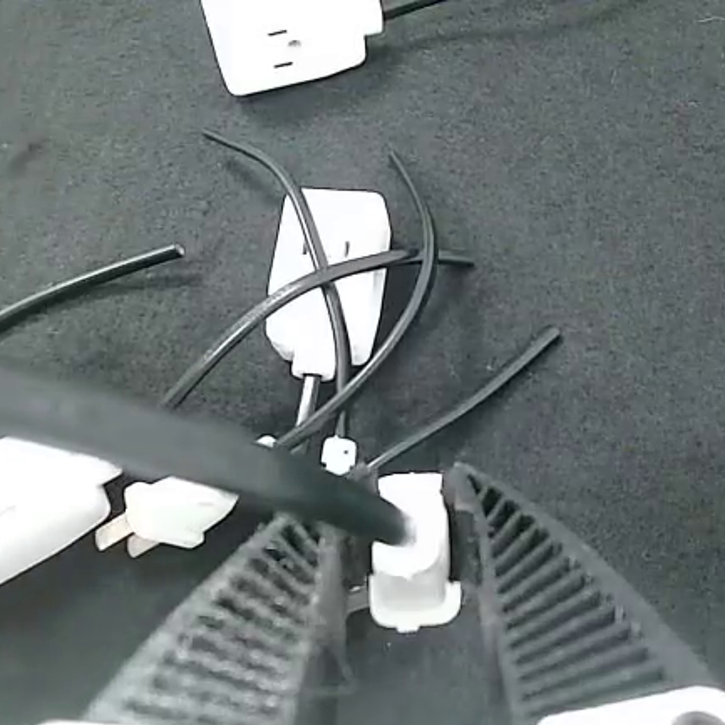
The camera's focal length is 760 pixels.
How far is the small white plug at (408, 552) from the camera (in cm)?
11.8
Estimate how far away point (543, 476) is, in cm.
21.3
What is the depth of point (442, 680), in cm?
19.4
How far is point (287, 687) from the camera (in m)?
0.084
